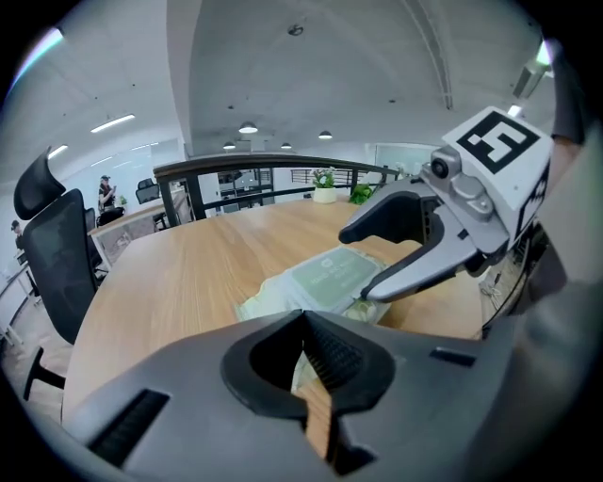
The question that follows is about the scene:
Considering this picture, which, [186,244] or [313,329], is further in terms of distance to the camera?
[186,244]

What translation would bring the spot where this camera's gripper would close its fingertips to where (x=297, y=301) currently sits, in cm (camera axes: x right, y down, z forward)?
(-1.1, 0.0, 0.8)

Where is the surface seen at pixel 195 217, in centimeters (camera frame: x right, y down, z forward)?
(-56.5, -12.1, 66.0)

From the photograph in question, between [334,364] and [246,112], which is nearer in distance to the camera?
[334,364]

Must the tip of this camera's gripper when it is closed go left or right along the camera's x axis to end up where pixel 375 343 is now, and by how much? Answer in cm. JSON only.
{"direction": "right", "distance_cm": 2.6}

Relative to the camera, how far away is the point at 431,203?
10.6 cm

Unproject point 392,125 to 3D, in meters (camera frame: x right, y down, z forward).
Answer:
(2.928, -3.669, 3.320)

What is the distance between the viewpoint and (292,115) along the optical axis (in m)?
4.338

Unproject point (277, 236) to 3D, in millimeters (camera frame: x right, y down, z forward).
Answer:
(-61, -9, 371)

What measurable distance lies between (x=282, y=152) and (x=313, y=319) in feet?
24.315

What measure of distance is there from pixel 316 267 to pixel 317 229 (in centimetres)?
27.7

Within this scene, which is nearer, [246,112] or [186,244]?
[186,244]

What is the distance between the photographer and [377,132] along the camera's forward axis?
3.814 meters

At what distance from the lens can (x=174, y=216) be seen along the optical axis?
1.950ft

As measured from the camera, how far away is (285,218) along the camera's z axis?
1.656ft

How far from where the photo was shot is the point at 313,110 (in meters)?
4.157

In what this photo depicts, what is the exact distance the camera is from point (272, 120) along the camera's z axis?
173.08 inches

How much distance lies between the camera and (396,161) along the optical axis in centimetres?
409.3

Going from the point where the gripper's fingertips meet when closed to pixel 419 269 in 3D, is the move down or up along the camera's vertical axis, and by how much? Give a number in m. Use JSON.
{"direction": "up", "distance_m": 0.032}

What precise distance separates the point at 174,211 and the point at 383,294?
35.58 inches

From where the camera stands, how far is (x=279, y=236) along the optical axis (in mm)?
371

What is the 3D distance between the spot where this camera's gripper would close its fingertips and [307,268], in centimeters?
4.5

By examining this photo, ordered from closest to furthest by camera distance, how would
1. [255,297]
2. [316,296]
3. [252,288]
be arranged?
[316,296]
[255,297]
[252,288]

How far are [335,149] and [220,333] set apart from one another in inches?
258.68

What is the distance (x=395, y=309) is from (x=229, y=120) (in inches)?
234.17

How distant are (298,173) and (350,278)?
7.615m

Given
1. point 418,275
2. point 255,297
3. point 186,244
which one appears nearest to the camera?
point 418,275
